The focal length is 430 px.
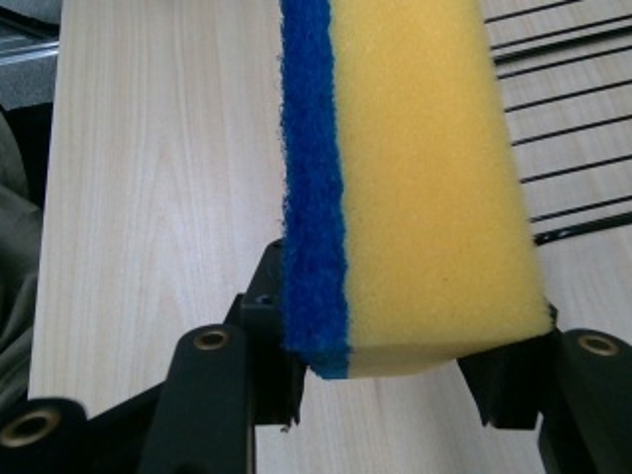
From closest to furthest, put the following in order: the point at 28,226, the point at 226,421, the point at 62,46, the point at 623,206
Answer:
the point at 226,421 < the point at 623,206 < the point at 62,46 < the point at 28,226

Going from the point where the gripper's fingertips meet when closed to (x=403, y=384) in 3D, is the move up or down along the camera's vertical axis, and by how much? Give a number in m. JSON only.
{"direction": "down", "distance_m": 0.059}

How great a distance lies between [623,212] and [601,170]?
0.077 feet

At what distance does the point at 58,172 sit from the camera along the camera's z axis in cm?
25.6

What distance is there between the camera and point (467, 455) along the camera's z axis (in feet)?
0.57

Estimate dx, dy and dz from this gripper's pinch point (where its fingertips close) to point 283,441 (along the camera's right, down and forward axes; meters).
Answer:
(-0.028, 0.083, 0.076)

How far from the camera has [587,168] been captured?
21.0 centimetres

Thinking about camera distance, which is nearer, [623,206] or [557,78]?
[623,206]

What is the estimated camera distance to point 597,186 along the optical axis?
0.678 ft

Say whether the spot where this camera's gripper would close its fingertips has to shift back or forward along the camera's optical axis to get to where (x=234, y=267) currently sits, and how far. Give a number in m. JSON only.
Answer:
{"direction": "forward", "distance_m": 0.108}

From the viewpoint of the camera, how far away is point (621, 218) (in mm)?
200

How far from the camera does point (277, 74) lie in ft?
0.85

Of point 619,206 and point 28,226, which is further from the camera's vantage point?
point 28,226

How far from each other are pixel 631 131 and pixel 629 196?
0.125 ft

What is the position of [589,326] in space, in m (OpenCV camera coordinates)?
(0.122, 0.040, 0.185)

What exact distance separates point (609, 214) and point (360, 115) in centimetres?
19.8

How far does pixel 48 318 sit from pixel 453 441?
0.20 metres

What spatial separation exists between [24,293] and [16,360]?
48 mm

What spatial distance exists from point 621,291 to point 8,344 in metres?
0.39

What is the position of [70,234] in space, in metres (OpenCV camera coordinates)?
(-0.134, -0.002, 0.240)

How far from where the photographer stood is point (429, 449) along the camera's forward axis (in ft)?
0.58

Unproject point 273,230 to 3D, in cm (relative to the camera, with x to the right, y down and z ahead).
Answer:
(-2.2, -0.4, 22.4)

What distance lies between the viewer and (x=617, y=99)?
0.725 feet

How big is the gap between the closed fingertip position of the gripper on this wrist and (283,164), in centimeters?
13.6

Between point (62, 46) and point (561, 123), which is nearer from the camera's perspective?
point (561, 123)

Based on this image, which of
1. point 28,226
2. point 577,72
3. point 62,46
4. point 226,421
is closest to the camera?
point 226,421

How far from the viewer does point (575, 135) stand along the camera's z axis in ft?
0.71
